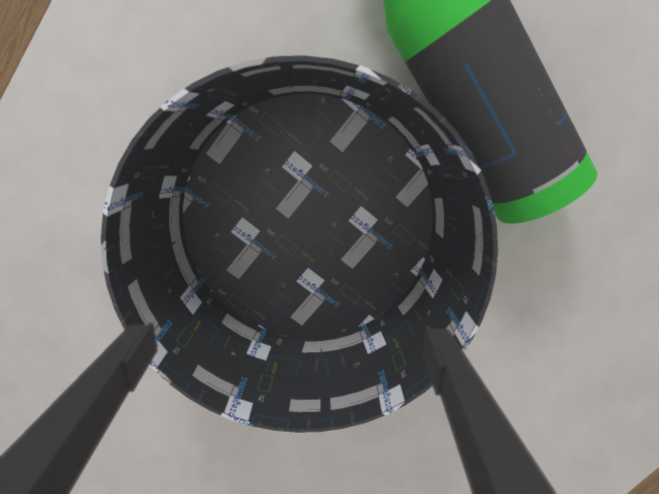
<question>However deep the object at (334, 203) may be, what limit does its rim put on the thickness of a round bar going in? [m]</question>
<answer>0.186</answer>
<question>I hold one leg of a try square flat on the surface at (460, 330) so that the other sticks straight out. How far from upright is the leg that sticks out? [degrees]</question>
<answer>89</answer>
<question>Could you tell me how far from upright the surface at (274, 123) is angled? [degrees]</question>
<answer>90</answer>
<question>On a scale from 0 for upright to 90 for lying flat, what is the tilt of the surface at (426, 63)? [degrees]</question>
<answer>33</answer>
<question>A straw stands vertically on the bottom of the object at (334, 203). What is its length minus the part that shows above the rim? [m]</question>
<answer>0.087</answer>
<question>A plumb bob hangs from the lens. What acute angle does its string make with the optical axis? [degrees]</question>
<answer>17</answer>
